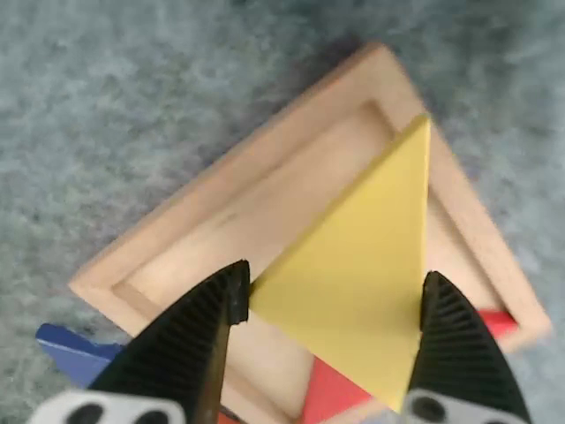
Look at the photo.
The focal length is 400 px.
Operator: what depth is pixel (215, 143) at
Answer in cm. Leave out the unit.
Robot: 11.7
Operator: Which is further into the scene, pixel (15, 95) or pixel (464, 286)?
Robot: pixel (464, 286)
Operator: how far away is pixel (215, 143) from pixel (15, 95)
Answer in cm. Leave out the unit.
Robot: 5.3
